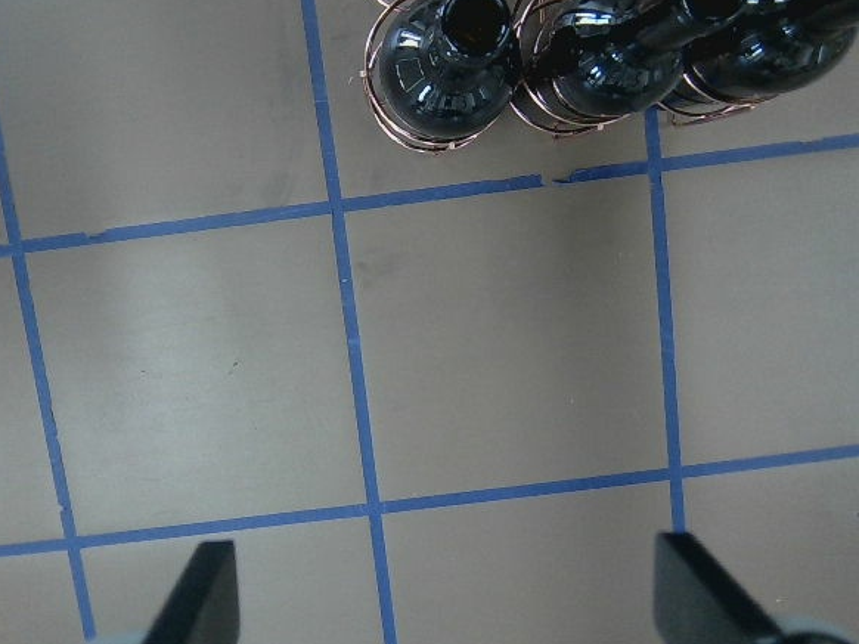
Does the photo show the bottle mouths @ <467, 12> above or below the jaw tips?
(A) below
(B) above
B
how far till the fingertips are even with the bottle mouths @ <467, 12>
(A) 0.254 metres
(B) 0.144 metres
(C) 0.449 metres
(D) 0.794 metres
B
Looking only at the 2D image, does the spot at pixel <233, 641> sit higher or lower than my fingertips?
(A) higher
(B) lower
B
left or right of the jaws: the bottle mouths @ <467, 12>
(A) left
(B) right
B
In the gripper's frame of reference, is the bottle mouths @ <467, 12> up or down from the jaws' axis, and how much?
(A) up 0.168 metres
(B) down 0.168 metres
A
